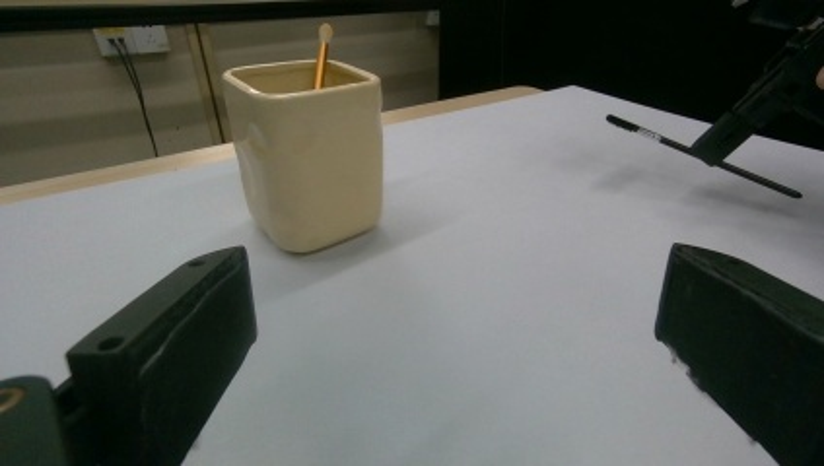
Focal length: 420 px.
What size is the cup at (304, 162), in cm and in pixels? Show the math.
True size ≈ 13.7 cm
Endpoints: (300, 61), (309, 251)
Size in pixels = √((309 − 300)² + (251 − 61)²) = 190 px
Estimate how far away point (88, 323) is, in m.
0.236
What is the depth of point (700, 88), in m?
0.995
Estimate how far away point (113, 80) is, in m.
1.187
